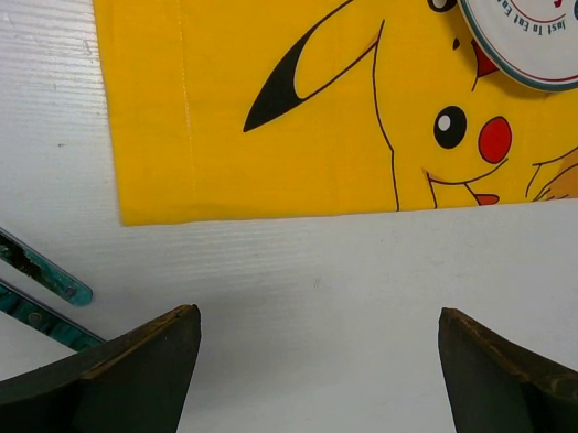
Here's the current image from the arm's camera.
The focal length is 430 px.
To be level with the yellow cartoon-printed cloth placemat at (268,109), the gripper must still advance 16 centimeters.
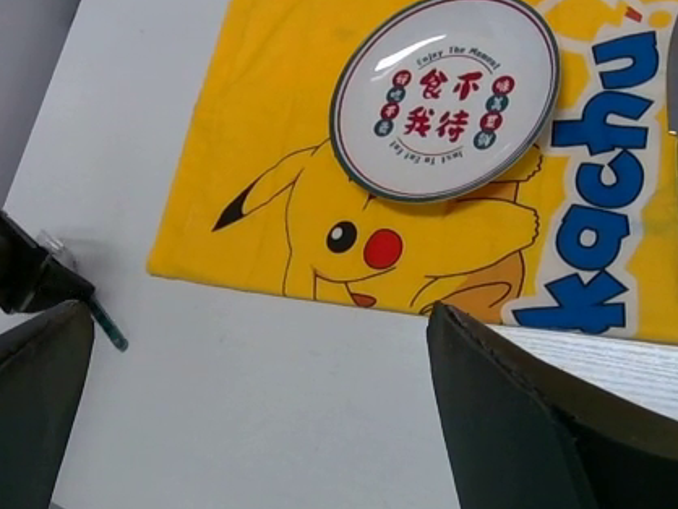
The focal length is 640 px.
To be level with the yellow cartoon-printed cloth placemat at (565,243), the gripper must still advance 21 centimeters.
